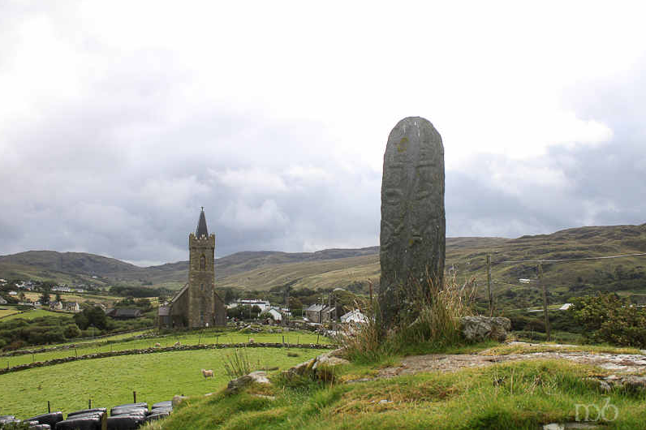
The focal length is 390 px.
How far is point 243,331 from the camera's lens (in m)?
52.8

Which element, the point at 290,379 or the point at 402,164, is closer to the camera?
the point at 290,379

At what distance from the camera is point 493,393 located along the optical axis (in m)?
4.06

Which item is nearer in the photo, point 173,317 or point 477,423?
point 477,423

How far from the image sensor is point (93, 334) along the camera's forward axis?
64448 millimetres

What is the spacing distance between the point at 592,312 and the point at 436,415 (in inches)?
322

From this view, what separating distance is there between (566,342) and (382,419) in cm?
678

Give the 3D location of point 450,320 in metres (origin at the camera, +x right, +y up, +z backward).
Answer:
(2.29, -1.89, -7.04)

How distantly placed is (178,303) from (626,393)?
7394 centimetres

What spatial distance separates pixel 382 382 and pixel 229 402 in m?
3.82

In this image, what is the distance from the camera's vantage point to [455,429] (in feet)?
11.7

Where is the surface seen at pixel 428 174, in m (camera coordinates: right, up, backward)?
(2.32, 0.90, -8.60)

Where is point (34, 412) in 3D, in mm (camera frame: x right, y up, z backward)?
(-13376, -9164, -18218)

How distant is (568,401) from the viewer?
3.62 metres

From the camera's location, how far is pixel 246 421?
6083mm

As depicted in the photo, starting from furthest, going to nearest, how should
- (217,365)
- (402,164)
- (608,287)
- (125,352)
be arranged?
(608,287) > (125,352) > (217,365) > (402,164)

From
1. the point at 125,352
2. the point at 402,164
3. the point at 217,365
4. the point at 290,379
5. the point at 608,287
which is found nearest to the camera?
the point at 290,379

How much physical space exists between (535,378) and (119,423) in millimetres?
13527

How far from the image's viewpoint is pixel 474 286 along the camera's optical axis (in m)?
8.12

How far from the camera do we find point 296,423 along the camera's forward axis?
5049 millimetres

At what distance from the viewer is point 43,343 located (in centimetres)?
5788

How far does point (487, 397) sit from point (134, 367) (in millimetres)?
31501

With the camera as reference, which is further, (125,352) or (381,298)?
(125,352)
